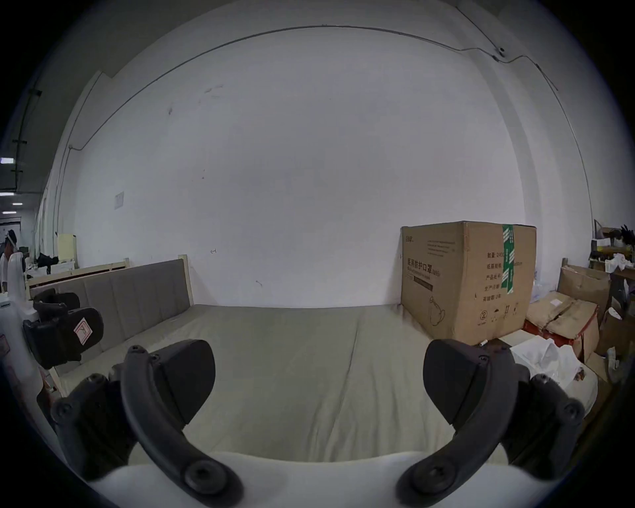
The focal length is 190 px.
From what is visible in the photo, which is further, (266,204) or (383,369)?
(266,204)

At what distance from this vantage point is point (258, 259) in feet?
3.86

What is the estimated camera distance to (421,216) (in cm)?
110.4

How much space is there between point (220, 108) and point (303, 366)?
1.81 m

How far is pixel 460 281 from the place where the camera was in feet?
1.75

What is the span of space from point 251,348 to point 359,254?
805 mm

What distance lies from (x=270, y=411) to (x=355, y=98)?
1.73m

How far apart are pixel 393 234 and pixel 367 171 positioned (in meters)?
0.43

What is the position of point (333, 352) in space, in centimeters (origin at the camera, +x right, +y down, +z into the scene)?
(6.4, 38.1, 66.8)

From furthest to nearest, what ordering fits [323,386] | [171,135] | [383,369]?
[171,135], [383,369], [323,386]

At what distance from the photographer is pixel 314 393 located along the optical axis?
0.45 meters

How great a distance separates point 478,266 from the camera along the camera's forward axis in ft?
1.67

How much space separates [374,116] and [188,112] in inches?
62.42

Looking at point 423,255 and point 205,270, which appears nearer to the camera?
point 423,255

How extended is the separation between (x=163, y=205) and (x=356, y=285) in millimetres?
1619

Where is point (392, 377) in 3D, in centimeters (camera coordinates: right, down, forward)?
(23.7, 39.1, 48.4)

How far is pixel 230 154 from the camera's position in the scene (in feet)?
3.67

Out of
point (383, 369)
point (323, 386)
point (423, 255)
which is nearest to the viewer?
point (323, 386)

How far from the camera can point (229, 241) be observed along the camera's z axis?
117.6cm

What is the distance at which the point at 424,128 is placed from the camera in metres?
1.02

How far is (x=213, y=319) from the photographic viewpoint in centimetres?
96.8

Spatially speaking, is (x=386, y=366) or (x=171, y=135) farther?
(x=171, y=135)

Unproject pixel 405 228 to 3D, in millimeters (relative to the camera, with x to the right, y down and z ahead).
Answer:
(540, -157, 1061)
